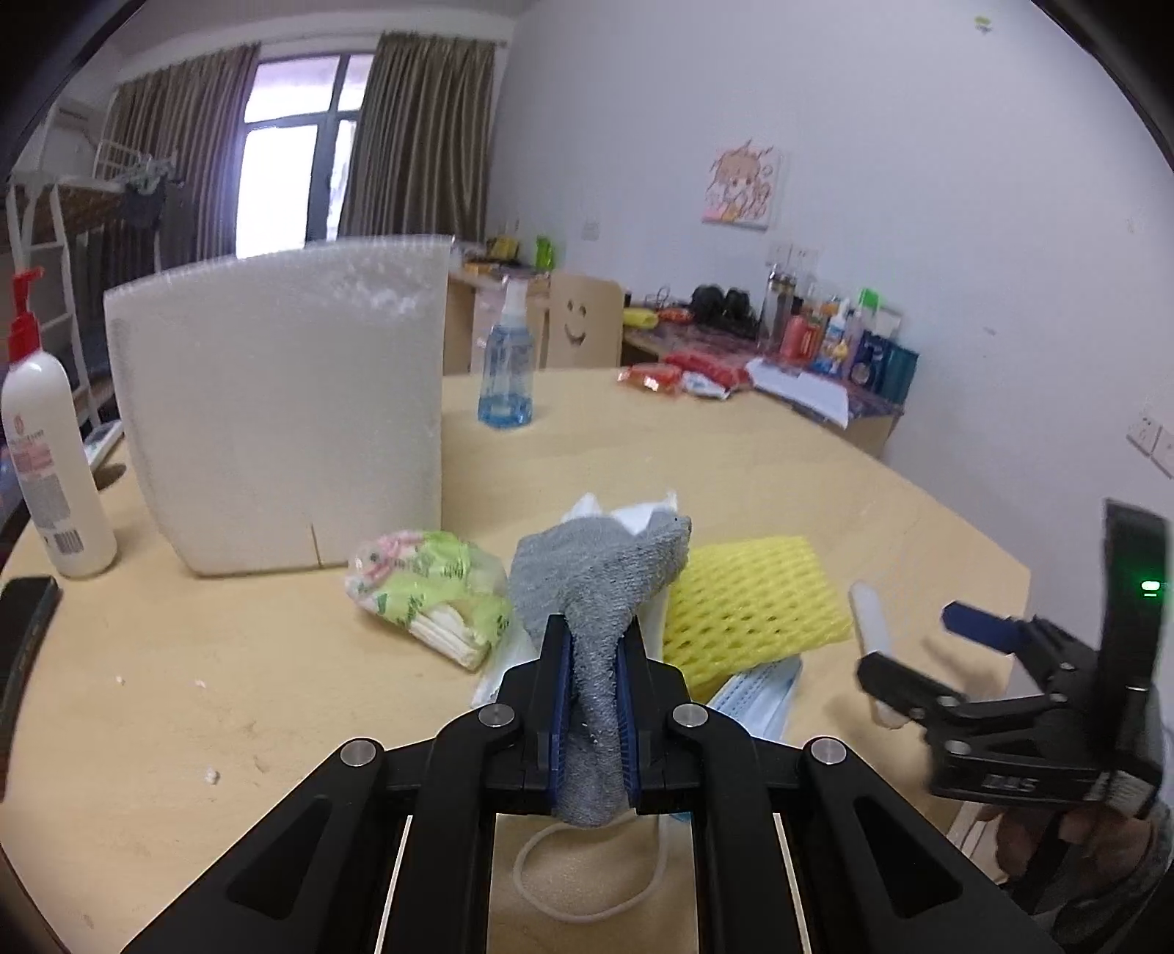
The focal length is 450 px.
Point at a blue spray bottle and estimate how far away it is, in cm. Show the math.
Location: (507, 368)
Opposite edges: (484, 354), (534, 355)
Apparent size = sqrt((534 - 484)^2 + (355 - 354)^2) = 50 px
Physical size ≈ 4.3 cm
Distance = focal length * physical size / apparent size = 450 * 4.3 / 50 = 38.7 cm
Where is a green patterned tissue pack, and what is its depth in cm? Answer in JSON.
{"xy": [426, 588], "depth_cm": 18.1}
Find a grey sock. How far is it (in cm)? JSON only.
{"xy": [599, 580], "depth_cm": 11.0}
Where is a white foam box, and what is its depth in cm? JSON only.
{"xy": [279, 419], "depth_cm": 16.5}
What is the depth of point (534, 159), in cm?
221.9
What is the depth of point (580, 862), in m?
0.119
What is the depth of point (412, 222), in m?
2.742
